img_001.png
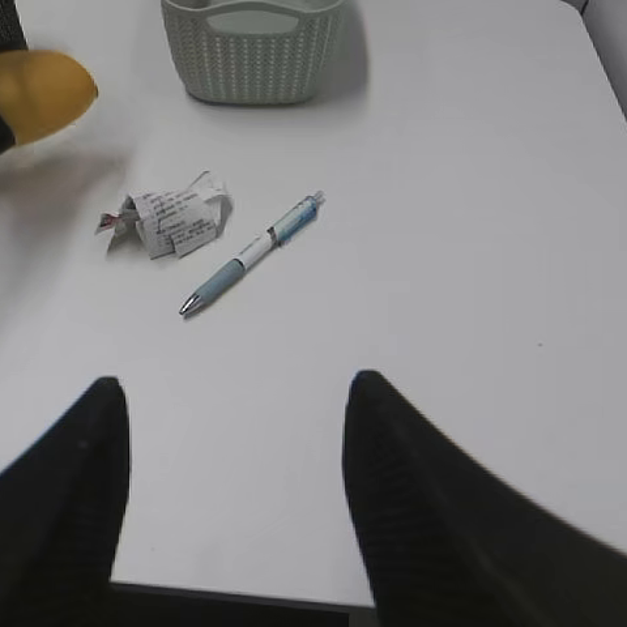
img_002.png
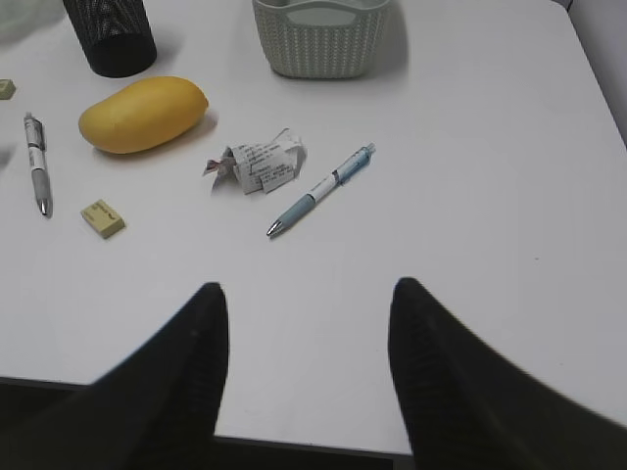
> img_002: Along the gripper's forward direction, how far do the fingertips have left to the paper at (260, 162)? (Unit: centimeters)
30.3 cm
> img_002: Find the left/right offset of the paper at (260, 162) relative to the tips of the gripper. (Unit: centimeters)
Left 3.8 cm
